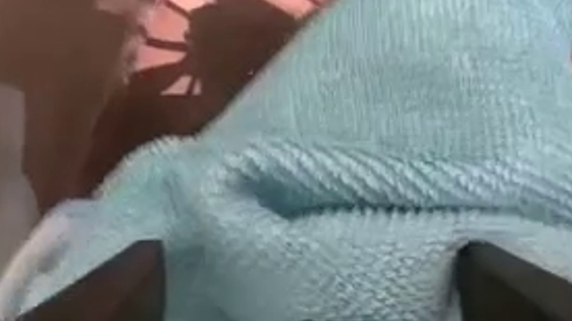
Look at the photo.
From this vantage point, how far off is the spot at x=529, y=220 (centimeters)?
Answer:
10.9 cm
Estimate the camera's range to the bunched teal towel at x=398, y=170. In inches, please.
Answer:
4.2 in
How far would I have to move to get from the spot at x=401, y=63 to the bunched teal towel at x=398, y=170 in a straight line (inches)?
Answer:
0.8 in
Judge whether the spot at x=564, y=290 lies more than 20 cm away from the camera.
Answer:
no
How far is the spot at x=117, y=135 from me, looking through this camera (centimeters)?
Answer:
20.0 cm
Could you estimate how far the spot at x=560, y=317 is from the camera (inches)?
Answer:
3.1 in
